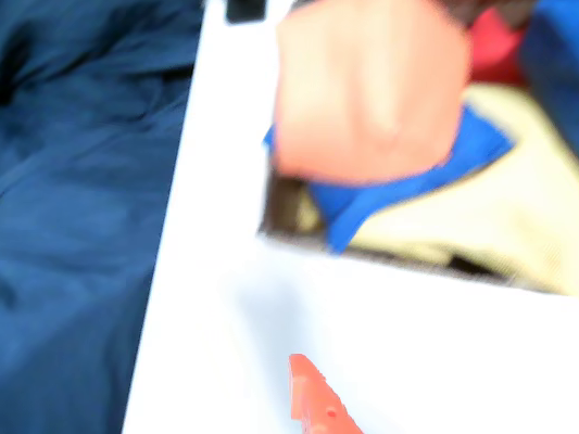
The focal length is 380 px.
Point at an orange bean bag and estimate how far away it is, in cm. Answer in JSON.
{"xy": [375, 54], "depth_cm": 11.9}
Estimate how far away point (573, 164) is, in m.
0.138
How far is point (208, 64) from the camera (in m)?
0.282
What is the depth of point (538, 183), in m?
0.142
